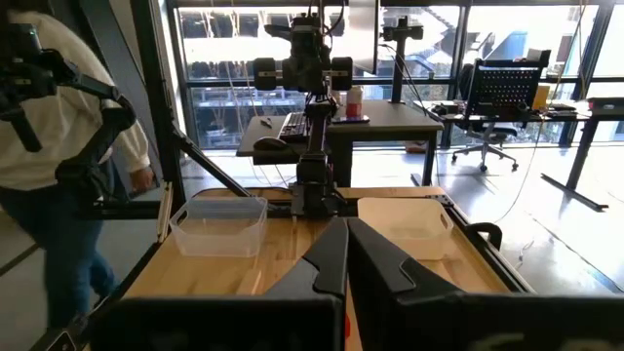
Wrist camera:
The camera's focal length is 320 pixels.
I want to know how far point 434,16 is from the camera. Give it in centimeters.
Roughly 331.4 cm.
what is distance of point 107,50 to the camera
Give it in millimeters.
Roughly 2548 mm.
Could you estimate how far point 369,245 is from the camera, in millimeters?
Roughly 83 mm.
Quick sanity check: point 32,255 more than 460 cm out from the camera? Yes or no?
No.
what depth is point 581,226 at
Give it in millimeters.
Roughly 2383 mm.
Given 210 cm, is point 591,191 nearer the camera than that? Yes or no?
No.
